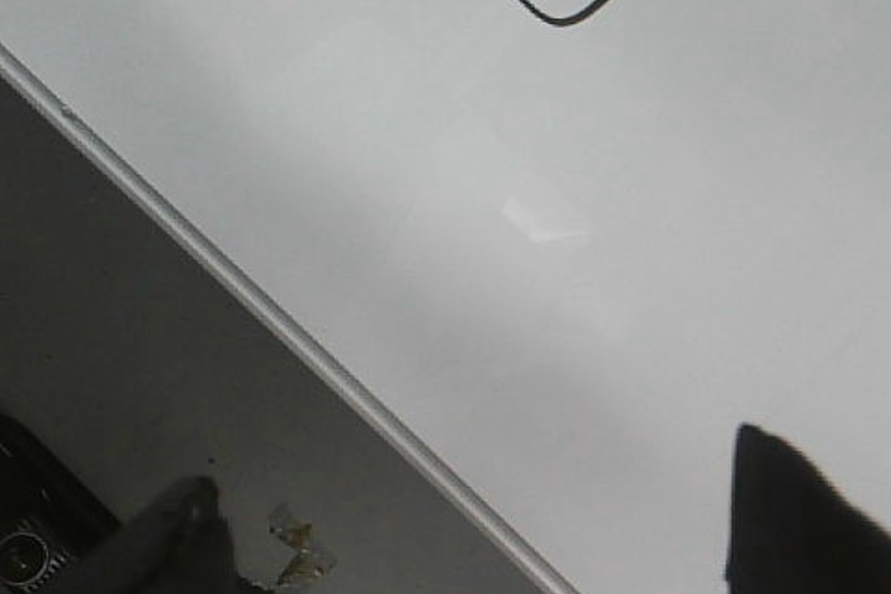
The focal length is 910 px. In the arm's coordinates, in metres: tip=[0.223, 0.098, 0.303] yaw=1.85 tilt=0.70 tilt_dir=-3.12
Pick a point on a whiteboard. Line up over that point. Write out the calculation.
Whiteboard: at (761, 195)
Going straight down, the gripper lands at: (307, 585)
Error right in the picture ≈ 0.139 m
Error up in the picture ≈ 0.127 m
Picture right, in the arm's axes = (cos(yaw), sin(yaw)) = (cos(1.85), sin(1.85)) = (-0.276, 0.961)
Picture up, in the arm's axes = (-sin(yaw), cos(yaw)) = (-0.961, -0.276)
Move = error right × picture right + error up × picture up = 0.139 × (-0.276, 0.961) + 0.127 × (-0.961, -0.276) = (-0.160, 0.099) m
Target = tip + move = (0.223, 0.098) + (-0.160, 0.099) = (0.063, 0.197) m
Distance to move = √((-0.160)² + 0.099²) = 0.188 m
Lined up before moving (within 0.02 m)? 0.188 ≥ 0.02, so no
